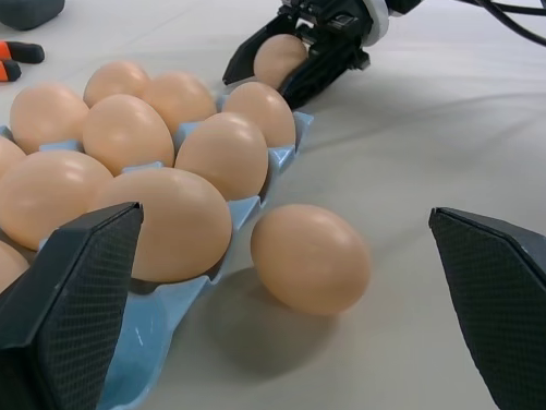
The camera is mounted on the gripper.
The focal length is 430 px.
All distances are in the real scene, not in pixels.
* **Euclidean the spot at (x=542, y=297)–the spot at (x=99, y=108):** 19.2 centimeters.
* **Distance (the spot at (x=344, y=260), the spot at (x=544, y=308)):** 9.8 centimeters.
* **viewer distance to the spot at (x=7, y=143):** 18.2 centimeters.
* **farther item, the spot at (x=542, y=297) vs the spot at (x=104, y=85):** The spot at (x=104, y=85).
